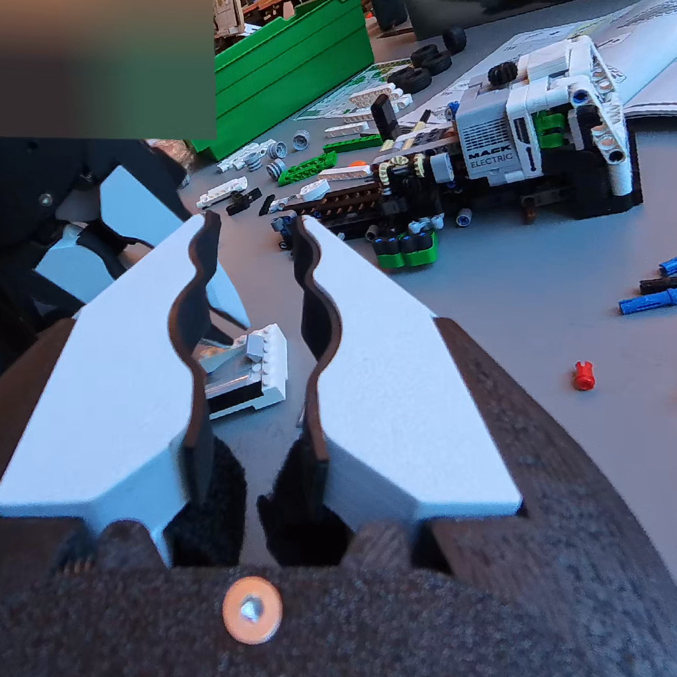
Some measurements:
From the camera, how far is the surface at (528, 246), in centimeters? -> approximately 25.5 centimetres
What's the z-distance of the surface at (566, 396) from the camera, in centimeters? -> approximately 19.0 centimetres
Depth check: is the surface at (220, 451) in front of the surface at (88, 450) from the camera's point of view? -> no
